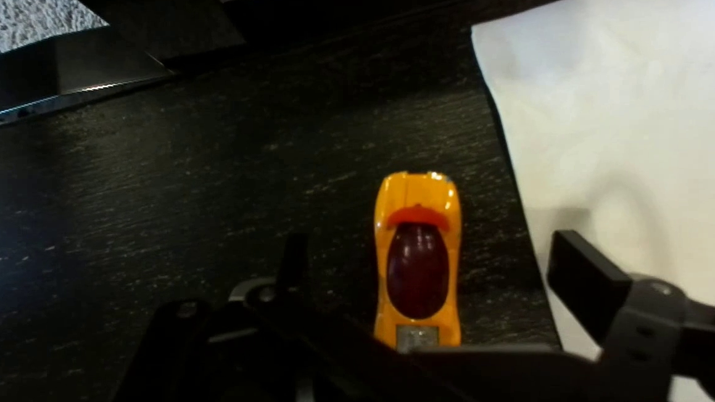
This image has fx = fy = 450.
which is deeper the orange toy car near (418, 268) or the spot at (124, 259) the spot at (124, 259)
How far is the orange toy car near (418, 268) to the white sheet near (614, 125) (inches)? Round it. about 4 in
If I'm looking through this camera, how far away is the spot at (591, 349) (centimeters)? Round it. about 17 cm
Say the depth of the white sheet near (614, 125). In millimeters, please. about 172 mm
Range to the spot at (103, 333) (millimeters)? about 182 mm
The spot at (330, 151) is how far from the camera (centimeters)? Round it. about 18 cm
